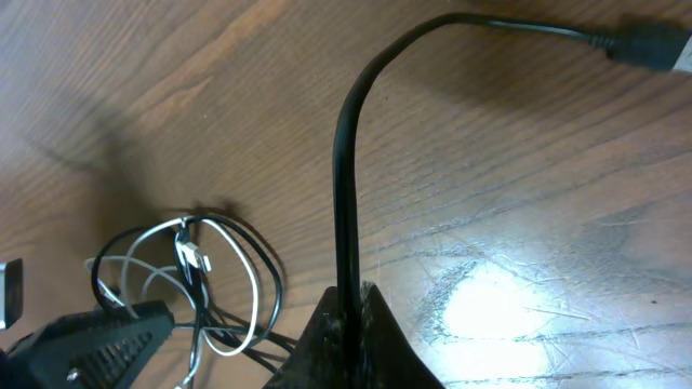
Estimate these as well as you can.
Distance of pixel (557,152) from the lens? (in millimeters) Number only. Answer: 161
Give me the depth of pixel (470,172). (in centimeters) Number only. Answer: 18.0
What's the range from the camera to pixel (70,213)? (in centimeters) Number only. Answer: 37.6
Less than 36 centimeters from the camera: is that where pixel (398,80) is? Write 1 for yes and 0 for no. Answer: 1
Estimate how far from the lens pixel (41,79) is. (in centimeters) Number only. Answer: 35.8
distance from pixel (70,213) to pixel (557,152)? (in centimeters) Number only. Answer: 45.0
